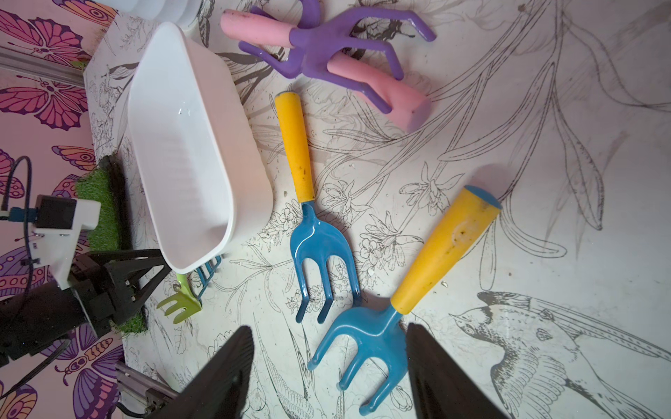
Query: I'm trying to tell which is farther from the camera, the spot at pixel (254, 240) or the spot at pixel (281, 42).
Result: Of the spot at pixel (254, 240) and the spot at pixel (281, 42), the one with the larger depth is the spot at pixel (254, 240).
Query: Say how far the spot at pixel (236, 374) is from the spot at pixel (336, 239). Report lengths in centimeters.
Result: The Euclidean distance from the spot at pixel (236, 374) to the spot at pixel (336, 239) measures 14.9 centimeters.
Query: How far from the camera would you say the spot at pixel (336, 239) is? Report lengths in centimeters.
Result: The estimated depth of the spot at pixel (336, 239) from the camera is 22.2 centimeters.
Query: Which is the far one, the spot at pixel (236, 374) or the spot at pixel (471, 32)?
Result: Comparing how far the spot at pixel (236, 374) and the spot at pixel (471, 32) are from the camera, the farther is the spot at pixel (471, 32).
Query: Depth check: is the spot at pixel (229, 223) in front of the spot at pixel (392, 87) from the camera's point of view? True or false?
Result: false
Query: How far is the spot at pixel (254, 240) located from the spot at pixel (229, 223)? Report lengths in centimeters.
Result: In the real scene, the spot at pixel (254, 240) and the spot at pixel (229, 223) are separated by 8.7 centimeters, point to point.
Query: What's the length of the vector from the spot at pixel (281, 42) to the spot at pixel (392, 87)? Report lengths in centimeters.
Result: The actual distance between the spot at pixel (281, 42) and the spot at pixel (392, 87) is close to 12.0 centimeters.
